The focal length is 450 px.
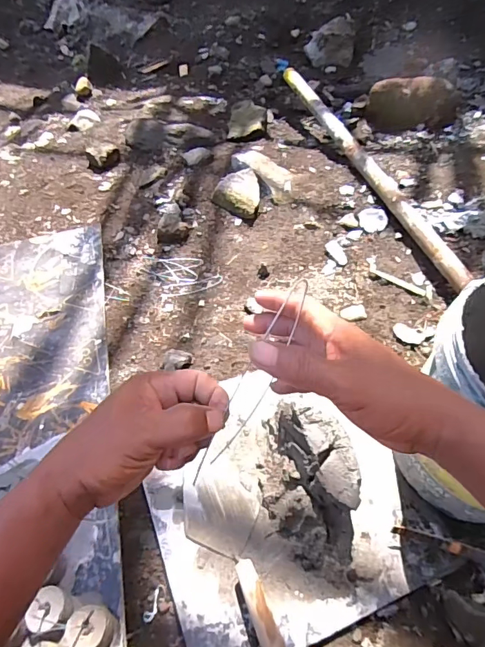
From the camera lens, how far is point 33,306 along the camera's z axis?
3.236ft

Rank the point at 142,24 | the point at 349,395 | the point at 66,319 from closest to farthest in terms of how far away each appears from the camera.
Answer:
the point at 349,395 → the point at 66,319 → the point at 142,24

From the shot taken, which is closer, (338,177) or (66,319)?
(66,319)

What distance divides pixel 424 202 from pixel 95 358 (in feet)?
3.023

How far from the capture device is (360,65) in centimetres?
177.9

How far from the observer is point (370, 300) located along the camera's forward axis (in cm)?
101.8

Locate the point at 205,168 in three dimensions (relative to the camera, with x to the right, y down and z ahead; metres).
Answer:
(-0.106, -0.443, 1.280)

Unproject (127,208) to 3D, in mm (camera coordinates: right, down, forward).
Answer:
(-310, -311, 1207)

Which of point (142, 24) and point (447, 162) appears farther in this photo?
point (142, 24)

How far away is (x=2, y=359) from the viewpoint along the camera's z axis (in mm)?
911

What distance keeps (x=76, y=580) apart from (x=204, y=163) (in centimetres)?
106.0

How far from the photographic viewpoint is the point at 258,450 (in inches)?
31.09

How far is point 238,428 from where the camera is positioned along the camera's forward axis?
812mm

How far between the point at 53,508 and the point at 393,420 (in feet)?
0.769

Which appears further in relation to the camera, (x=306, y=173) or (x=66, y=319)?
(x=306, y=173)

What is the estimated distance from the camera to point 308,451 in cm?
68.8

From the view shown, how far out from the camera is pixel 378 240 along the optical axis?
113.6 centimetres

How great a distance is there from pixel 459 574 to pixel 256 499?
13.46 inches

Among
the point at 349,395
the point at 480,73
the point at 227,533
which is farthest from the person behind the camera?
the point at 480,73

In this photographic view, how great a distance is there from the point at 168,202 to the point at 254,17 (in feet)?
4.075

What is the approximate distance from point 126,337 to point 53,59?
1.815 metres

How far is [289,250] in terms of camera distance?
1.122 metres

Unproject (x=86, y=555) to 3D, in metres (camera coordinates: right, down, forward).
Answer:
(-0.235, 0.349, 0.673)
